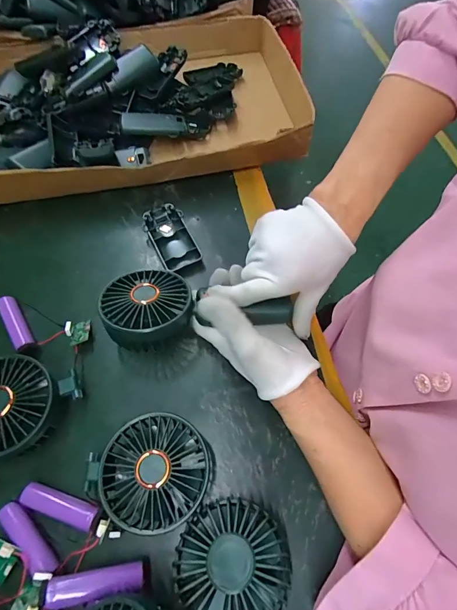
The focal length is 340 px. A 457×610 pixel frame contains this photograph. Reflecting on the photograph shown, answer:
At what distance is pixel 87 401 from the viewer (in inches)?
13.48

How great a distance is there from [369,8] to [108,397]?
2523mm

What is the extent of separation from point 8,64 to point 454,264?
0.69m

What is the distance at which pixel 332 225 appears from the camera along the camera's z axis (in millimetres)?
301

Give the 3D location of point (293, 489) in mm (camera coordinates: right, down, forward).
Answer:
(57, 163, 299)

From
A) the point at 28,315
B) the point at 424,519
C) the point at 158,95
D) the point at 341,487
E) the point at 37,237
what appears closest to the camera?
the point at 424,519

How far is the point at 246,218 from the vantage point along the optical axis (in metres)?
0.44

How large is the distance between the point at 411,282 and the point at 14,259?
1.416ft

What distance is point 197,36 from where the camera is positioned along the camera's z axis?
0.56m

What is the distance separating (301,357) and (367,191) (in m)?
0.16

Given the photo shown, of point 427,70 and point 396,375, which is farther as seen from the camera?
point 427,70

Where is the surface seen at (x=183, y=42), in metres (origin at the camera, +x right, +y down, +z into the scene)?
(-0.076, -0.444, 0.572)

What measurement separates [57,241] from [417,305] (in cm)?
40.2

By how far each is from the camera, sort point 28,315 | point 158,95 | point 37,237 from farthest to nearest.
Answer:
1. point 158,95
2. point 37,237
3. point 28,315

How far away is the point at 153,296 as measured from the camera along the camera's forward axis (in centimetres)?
32.3

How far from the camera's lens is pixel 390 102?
0.30m

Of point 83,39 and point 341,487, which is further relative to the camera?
point 83,39

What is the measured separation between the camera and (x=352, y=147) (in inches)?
12.25

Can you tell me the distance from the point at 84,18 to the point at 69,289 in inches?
18.02

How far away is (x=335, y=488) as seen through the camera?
259mm

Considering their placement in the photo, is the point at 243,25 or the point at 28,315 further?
the point at 243,25

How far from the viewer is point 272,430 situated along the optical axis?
1.053 ft

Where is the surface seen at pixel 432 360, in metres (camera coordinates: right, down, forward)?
(0.133, 0.036, 0.220)
